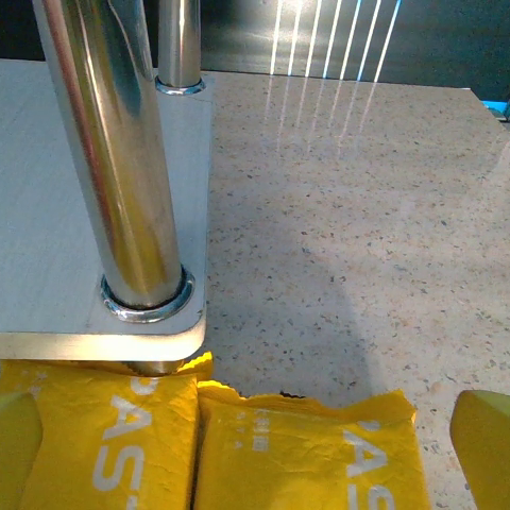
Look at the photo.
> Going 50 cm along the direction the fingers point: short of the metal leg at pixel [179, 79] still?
No.
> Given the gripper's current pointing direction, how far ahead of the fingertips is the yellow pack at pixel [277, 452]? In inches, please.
1 in.
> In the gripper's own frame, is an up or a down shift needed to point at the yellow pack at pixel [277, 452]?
Down.
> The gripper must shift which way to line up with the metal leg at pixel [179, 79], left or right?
Left.
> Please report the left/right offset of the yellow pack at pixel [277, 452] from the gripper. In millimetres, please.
Right by 12 mm.
